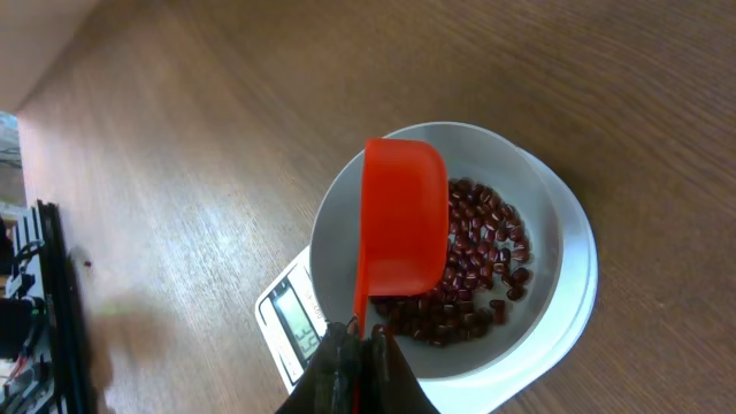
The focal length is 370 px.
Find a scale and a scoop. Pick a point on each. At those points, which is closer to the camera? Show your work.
Scale: at (290, 316), depth ≈ 27.3 cm
Scoop: at (403, 252), depth ≈ 11.4 cm
Comparison: 11.4 < 27.3
Answer: scoop
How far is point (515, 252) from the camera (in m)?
0.188
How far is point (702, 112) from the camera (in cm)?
21.2
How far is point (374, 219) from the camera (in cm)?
11.4
